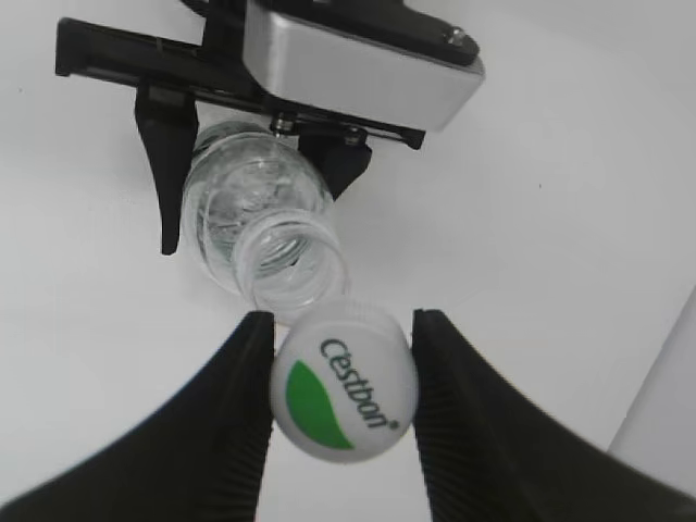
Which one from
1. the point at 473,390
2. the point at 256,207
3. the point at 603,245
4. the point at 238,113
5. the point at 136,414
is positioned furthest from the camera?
the point at 603,245

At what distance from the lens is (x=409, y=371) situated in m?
0.105

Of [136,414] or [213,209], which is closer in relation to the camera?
[213,209]

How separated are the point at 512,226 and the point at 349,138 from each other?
0.167 metres

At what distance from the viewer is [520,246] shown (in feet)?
1.224

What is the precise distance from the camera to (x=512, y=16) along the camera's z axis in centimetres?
32.2

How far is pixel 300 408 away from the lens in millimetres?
105

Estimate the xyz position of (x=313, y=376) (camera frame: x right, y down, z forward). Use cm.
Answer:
(-0.7, 2.6, 10.3)

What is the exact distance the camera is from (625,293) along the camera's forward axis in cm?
41.5

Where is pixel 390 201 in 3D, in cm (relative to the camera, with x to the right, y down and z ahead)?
(2.5, -2.5, 33.6)

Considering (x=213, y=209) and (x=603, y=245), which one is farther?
(x=603, y=245)

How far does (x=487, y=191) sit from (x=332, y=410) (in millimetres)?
273

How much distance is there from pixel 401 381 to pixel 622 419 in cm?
43.6

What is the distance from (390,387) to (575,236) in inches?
12.65

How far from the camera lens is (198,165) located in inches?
8.22

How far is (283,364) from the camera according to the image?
0.103 meters

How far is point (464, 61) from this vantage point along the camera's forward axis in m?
0.168

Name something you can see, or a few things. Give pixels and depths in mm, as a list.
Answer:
- cap (346, 381): 103 mm
